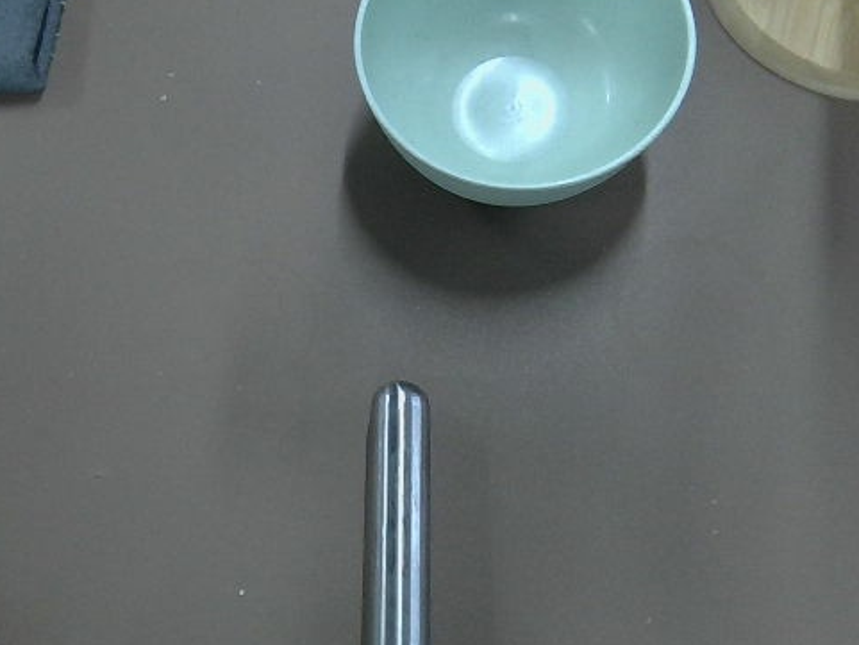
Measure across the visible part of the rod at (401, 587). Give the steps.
Real size ≈ 2.6 cm
Endpoints: (363, 587), (429, 587)
Size in pixels = 429 − 363 = 66 px
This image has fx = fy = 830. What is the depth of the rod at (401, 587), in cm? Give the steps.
Depth = focal length × real size ÷ size in pixels = 830 × 2.6 ÷ 66 = 32.7 cm
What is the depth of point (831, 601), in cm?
32.0
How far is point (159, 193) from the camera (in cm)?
38.5
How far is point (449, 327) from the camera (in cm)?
35.9
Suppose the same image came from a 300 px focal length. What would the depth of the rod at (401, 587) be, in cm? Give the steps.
Depth = focal length × real size ÷ size in pixels = 300 × 2.6 ÷ 66 = 11.8 cm
